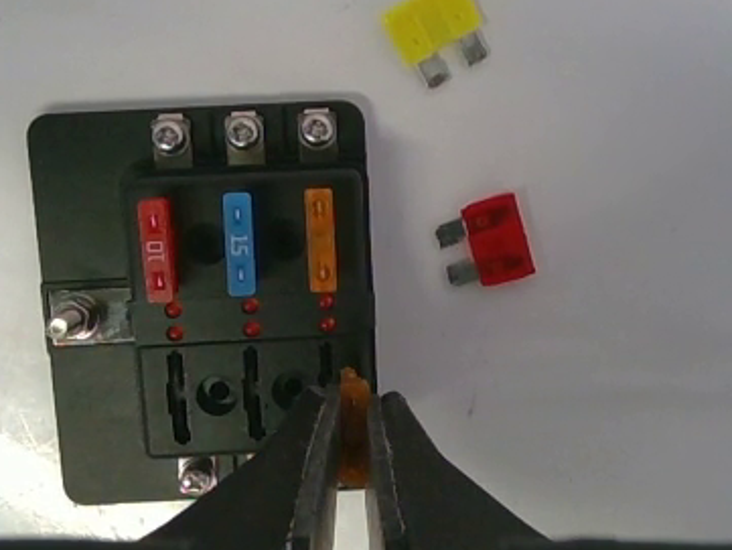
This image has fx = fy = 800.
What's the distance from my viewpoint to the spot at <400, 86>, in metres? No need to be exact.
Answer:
Approximately 0.18 metres
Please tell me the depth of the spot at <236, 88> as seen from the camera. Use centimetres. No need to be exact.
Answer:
Approximately 17 centimetres
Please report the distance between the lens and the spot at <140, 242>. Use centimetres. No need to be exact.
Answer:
Approximately 15 centimetres
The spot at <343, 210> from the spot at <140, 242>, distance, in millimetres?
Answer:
Approximately 40 millimetres
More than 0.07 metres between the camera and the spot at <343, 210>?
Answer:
Yes
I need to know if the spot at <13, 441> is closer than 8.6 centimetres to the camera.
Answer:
No
